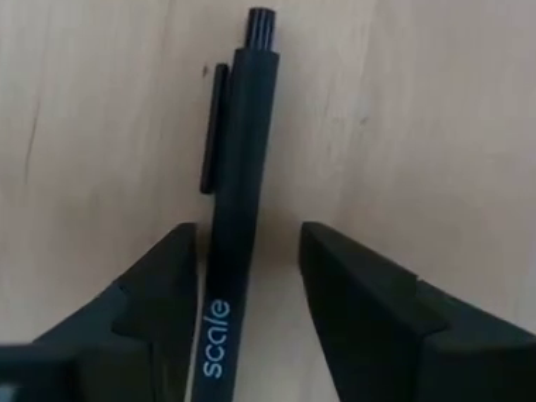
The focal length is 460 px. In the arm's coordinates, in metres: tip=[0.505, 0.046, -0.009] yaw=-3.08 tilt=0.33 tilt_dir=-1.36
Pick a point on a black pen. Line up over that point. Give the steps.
Black pen: pixel (237, 154)
Going straight down, the gripper lands at: (256, 244)
Error right in the image: about -0.005 m
Error up in the image: about 0.021 m
Image right, in the arm's axes = (cos(yaw), sin(yaw)) = (cos(-3.08), sin(-3.08)) = (-0.998, -0.062)
Image up, in the arm's axes = (-sin(yaw), cos(yaw)) = (0.062, -0.998)
Move = error right * image right + error up * image up = -0.005 * (-0.998, -0.062) + 0.021 * (0.062, -0.998) = (0.006, -0.021) m
New position = tip + move = (0.505, 0.046) + (0.006, -0.021) = (0.511, 0.025) m
Distance to move = sqrt(0.006^2 + (-0.021)^2) = 0.022 m
Already lined up (within 0.02 m)? 0.022 >= 0.02, so no
